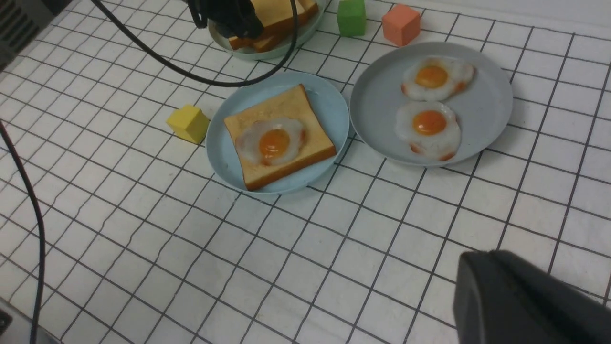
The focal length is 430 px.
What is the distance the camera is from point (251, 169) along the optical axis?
51.9 centimetres

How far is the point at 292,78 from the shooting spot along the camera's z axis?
0.587 meters

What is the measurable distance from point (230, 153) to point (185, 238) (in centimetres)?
12.3

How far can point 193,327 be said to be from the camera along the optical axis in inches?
18.02

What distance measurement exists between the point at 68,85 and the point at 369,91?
50.4 centimetres

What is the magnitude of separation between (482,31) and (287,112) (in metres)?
0.280

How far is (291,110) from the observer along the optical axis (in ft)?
1.817

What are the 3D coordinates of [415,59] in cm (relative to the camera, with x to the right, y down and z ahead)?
(13.1, -15.7, 56.5)

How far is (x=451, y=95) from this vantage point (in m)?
0.528

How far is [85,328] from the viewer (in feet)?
1.597

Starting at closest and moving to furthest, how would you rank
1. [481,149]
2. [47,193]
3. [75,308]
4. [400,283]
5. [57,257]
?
[400,283] → [481,149] → [75,308] → [57,257] → [47,193]

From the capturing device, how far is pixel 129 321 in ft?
1.571

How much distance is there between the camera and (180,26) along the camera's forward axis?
732mm

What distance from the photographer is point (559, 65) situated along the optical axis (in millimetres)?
523

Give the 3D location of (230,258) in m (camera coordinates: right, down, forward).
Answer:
(-0.095, 0.089, 0.488)

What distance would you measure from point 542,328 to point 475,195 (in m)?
0.403

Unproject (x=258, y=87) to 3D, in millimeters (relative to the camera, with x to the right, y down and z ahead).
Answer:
(-77, -127, 595)

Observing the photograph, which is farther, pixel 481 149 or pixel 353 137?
pixel 353 137

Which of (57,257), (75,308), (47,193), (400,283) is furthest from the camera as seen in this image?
(47,193)

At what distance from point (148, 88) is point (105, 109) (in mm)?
73

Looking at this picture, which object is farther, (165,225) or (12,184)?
(12,184)

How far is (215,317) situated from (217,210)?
0.127 meters
